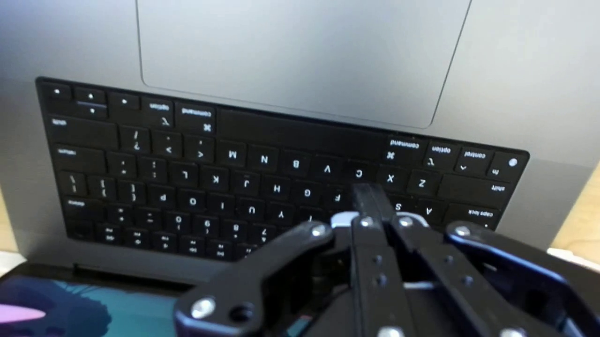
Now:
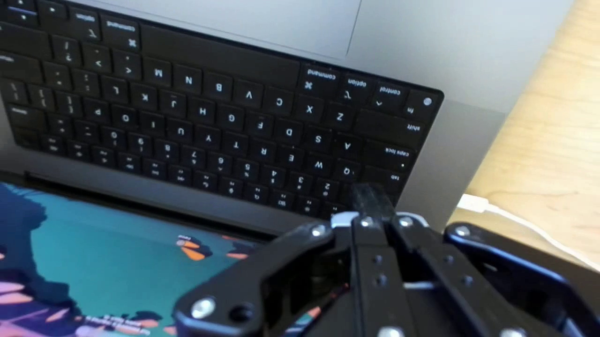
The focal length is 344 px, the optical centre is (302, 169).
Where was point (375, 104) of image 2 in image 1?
[459, 169]
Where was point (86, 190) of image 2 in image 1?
[142, 277]
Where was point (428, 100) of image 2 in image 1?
[514, 161]
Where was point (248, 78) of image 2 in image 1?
[328, 153]
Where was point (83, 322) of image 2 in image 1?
out of view
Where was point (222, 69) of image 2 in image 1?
[301, 146]
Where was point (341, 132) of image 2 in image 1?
[422, 198]
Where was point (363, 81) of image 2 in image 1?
[448, 147]
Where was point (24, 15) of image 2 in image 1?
[93, 108]
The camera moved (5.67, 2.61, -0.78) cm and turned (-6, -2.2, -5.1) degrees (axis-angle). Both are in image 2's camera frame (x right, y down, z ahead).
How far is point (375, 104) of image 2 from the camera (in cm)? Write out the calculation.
In image 1: (459, 169)
Lens distortion: small
Corrected for the turn = (459, 169) rotated by (6, 2.2, 5.1) degrees = (477, 147)
Parallax in x = 477 - 375 = 102 px
Pixels from centre = 477 - 302 = 175 px
Depth = (focal length · move right - pixels from centre · move ahead) / parallax = (344 · 5.67 - 175 · (-0.78)) / 102 = (1950.48 - (-136.5)) / 102 = 2086.98 / 102 = 20.5 cm
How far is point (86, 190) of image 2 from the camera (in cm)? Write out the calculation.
In image 1: (142, 277)
Lens distortion: small
Corrected for the turn = (142, 277) rotated by (6, 2.2, 5.1) degrees = (154, 224)
Parallax in x = 154 - 86 = 68 px
Pixels from centre = 154 - 302 = -148 px
Depth = (focal length · move right - pixels from centre · move ahead) / parallax = (344 · 5.67 - (-148) · (-0.78)) / 68 = (1950.48 - 115.44) / 68 = 1835.04 / 68 = 27.0 cm
